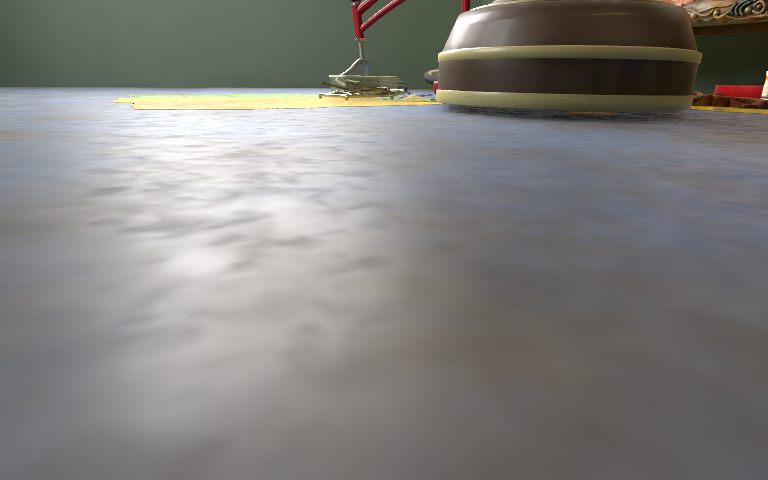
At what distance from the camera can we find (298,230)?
0.701ft

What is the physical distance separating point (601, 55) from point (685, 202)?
2.153 feet

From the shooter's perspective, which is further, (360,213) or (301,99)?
(301,99)

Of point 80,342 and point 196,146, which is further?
point 196,146

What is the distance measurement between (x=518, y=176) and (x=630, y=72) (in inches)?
25.49

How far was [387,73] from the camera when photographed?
11.218 ft

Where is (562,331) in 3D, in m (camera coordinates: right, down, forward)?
(0.049, 0.025, 0.131)

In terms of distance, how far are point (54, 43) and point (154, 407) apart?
9.824ft

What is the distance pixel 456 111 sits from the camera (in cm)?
103.8

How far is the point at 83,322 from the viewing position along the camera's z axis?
5.18 inches

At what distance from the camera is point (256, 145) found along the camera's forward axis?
0.477 metres

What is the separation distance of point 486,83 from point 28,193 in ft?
2.664

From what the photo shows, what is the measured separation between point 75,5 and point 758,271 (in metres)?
3.043

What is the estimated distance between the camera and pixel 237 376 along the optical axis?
0.109m

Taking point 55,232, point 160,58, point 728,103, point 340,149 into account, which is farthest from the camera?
point 160,58

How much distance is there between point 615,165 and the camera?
394mm

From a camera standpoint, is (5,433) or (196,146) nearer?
(5,433)

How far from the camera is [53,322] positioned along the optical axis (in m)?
0.131

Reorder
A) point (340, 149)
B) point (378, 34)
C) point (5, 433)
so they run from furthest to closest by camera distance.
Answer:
1. point (378, 34)
2. point (340, 149)
3. point (5, 433)

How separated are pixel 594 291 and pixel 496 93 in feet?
2.696

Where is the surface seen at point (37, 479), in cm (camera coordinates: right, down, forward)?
(-5.8, 4.0, 8.1)

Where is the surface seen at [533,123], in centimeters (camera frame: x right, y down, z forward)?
(24.2, -18.8, 77.3)

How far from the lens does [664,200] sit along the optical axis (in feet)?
0.914
